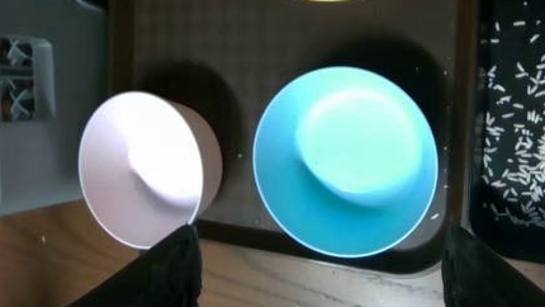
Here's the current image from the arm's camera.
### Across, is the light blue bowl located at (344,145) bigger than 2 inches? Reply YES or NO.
YES.

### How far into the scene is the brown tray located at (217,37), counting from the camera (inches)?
13.2 inches.

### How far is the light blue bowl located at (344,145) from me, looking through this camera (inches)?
11.8 inches.

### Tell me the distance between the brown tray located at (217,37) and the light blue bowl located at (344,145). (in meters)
0.137 meters.

